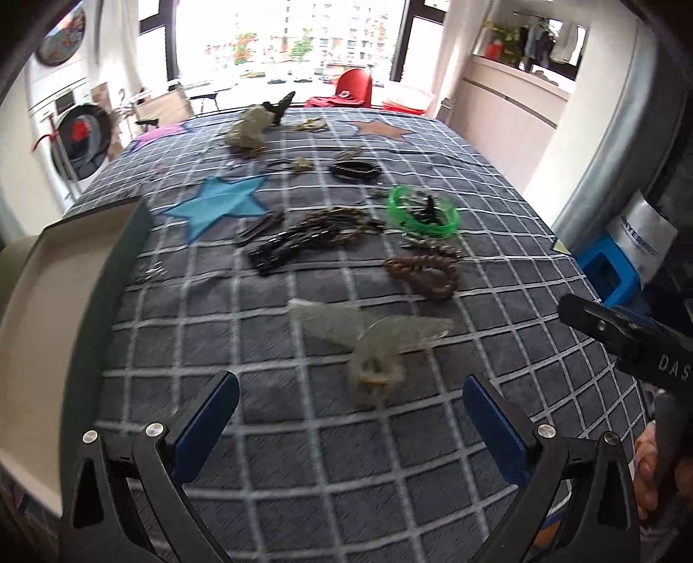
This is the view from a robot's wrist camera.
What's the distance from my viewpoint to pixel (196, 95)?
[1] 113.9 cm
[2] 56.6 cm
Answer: 1
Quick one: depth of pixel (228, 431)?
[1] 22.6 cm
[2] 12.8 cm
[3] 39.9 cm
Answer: 2
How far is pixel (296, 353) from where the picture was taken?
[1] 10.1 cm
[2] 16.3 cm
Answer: 2
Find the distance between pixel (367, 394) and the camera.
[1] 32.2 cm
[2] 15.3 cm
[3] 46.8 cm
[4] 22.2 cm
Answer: 2
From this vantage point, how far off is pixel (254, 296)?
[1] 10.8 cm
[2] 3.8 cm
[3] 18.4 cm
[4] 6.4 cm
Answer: 3
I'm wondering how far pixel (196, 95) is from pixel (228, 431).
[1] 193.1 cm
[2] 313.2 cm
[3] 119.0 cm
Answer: 1
